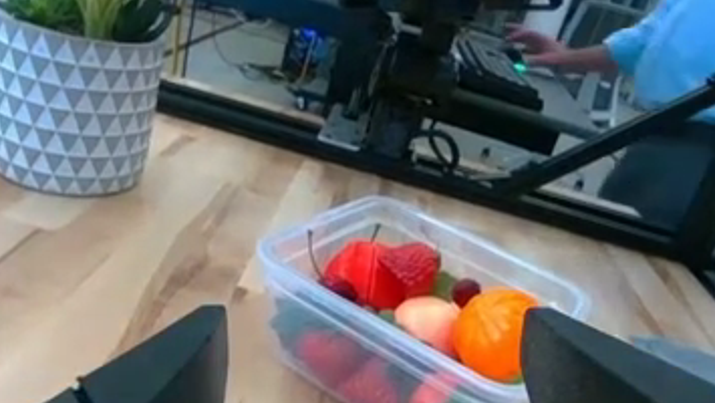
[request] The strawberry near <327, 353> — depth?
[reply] approximately 13 inches
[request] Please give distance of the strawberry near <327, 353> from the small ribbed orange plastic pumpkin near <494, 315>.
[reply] approximately 4 inches
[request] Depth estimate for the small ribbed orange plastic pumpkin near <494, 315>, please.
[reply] approximately 14 inches
